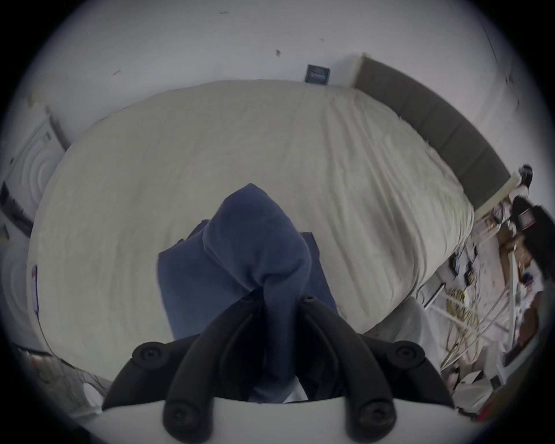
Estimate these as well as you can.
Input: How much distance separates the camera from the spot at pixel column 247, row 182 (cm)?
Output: 29.7 centimeters.
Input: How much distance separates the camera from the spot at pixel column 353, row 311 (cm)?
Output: 21.9 centimeters.
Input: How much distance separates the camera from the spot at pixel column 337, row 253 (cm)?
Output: 25.6 centimeters.
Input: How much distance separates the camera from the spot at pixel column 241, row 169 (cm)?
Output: 31.0 centimeters.
